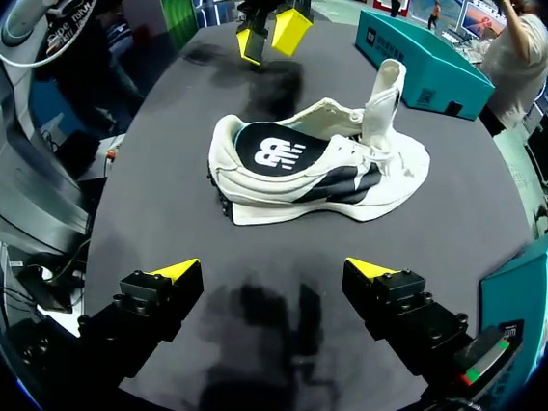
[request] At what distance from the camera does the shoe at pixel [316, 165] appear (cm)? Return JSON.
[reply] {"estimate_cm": 17.0}
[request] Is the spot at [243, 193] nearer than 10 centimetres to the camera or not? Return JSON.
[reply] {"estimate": false}
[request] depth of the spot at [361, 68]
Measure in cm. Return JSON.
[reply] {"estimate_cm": 40.8}
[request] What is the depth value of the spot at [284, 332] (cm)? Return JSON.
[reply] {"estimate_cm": 19.1}
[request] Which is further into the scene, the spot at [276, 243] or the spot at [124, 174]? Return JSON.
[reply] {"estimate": "spot at [124, 174]"}
